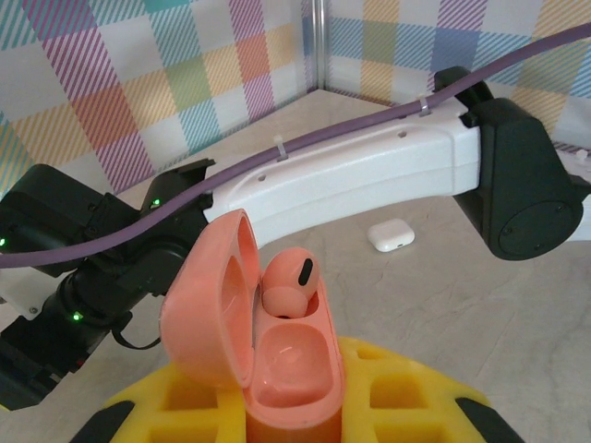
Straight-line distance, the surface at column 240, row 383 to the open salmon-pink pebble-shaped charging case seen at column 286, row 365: 17 mm.
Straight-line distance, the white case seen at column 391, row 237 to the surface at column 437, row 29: 512 mm.
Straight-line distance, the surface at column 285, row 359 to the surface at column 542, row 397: 371 mm.
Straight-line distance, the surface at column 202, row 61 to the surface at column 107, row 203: 534 mm.
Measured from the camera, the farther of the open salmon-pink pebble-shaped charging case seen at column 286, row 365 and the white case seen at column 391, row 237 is the white case.
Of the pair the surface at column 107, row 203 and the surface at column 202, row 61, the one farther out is the surface at column 202, row 61.
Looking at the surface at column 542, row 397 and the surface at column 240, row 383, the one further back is the surface at column 542, row 397.
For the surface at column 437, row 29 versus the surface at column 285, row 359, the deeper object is the surface at column 437, row 29.
